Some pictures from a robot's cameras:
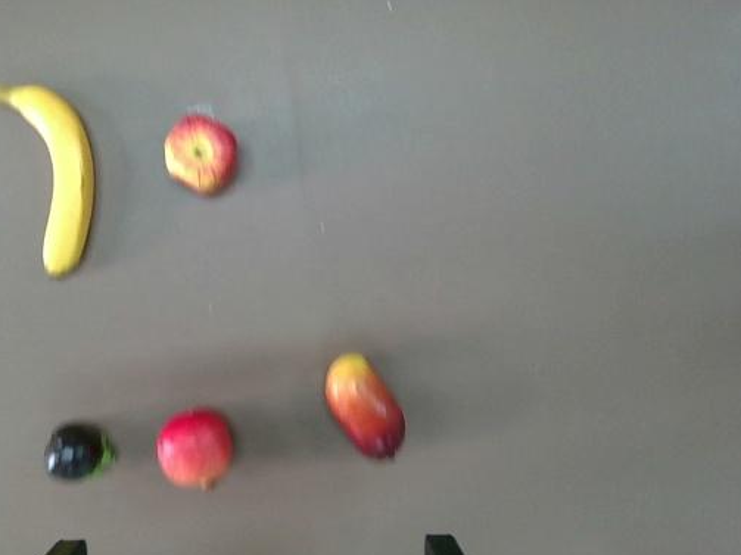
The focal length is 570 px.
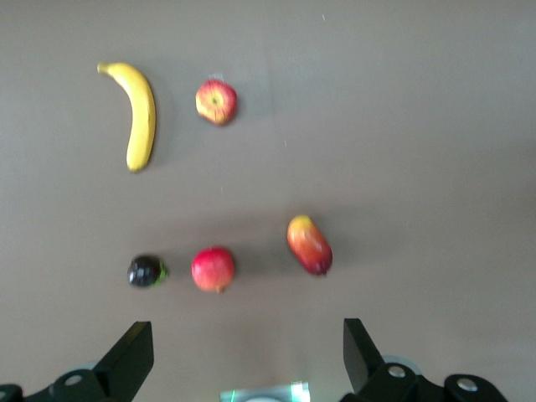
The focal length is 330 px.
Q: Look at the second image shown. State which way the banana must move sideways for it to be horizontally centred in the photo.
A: Right
